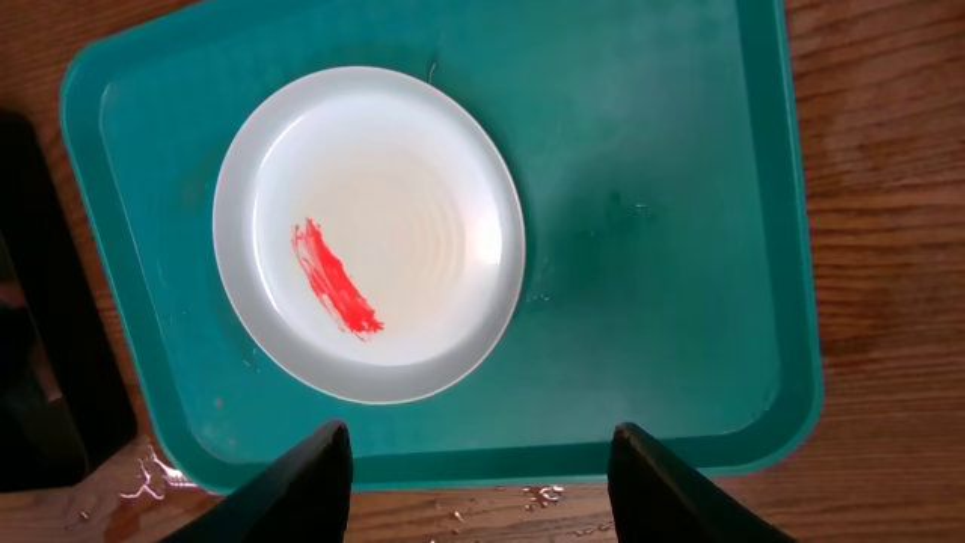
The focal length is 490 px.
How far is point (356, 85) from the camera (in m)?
0.261
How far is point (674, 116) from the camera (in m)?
0.239
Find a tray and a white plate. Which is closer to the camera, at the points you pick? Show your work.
Tray: pixel (628, 92), depth ≈ 24.2 cm
White plate: pixel (367, 202), depth ≈ 28.2 cm
Depths: 24.2 < 28.2
Closer: tray
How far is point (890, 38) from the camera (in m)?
0.215
